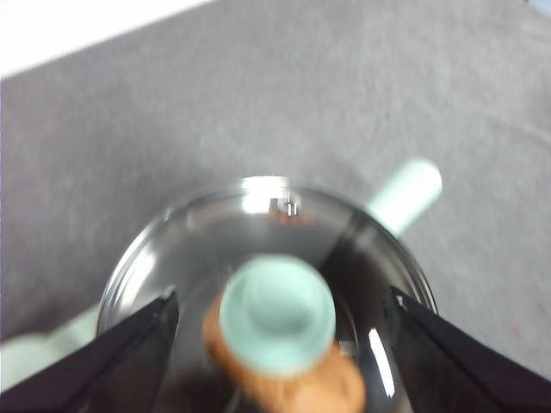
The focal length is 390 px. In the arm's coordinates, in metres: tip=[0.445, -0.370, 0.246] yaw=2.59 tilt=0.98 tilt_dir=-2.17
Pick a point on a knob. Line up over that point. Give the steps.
Knob: at (277, 313)
Spot straight below the gripper: (280, 326)
Gap right in the image: about -0.001 m
Gap up in the image: about 0.004 m
Image right, in the arm's axes = (cos(yaw), sin(yaw)) = (cos(2.59), sin(2.59)) = (-0.852, 0.524)
Image up, in the arm's axes = (-sin(yaw), cos(yaw)) = (-0.524, -0.852)
Move = gap right * image right + gap up * image up = -0.001 * (-0.852, 0.524) + 0.004 * (-0.524, -0.852) = (-0.001, -0.004) m
New position = tip + move = (0.445, -0.370) + (-0.001, -0.004) = (0.444, -0.374) m
Distance to move = sqrt((-0.001)^2 + (-0.004)^2) = 0.004 m
Lined up to begin with (within 0.02 m)? 0.004 < 0.02, so yes
